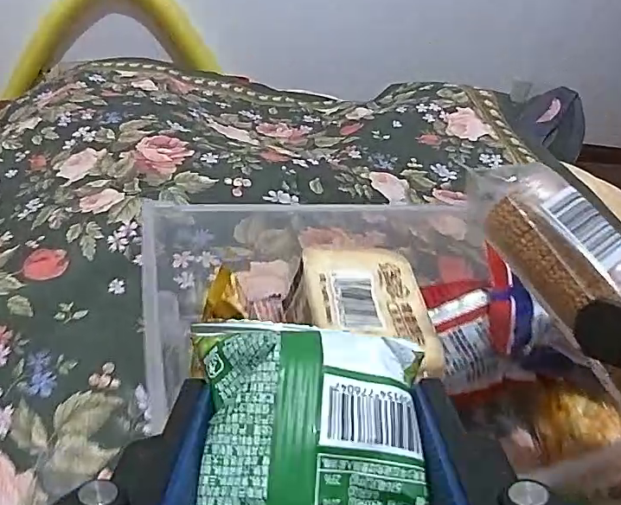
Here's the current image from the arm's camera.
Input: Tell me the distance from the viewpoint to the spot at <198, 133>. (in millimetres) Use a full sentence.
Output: The spot at <198, 133> has a depth from the camera of 448 mm.
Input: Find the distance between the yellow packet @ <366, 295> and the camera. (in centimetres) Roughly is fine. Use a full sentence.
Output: Seen from the camera, the yellow packet @ <366, 295> lies at a depth of 23 cm.
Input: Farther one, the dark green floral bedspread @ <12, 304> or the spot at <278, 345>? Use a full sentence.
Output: As for the dark green floral bedspread @ <12, 304> and the spot at <278, 345>, the farther away is the dark green floral bedspread @ <12, 304>.
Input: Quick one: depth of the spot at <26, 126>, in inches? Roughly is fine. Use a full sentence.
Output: The depth of the spot at <26, 126> is 18 in.
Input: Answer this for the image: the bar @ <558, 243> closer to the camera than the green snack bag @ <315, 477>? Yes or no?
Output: no
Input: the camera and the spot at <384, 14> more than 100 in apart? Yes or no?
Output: no
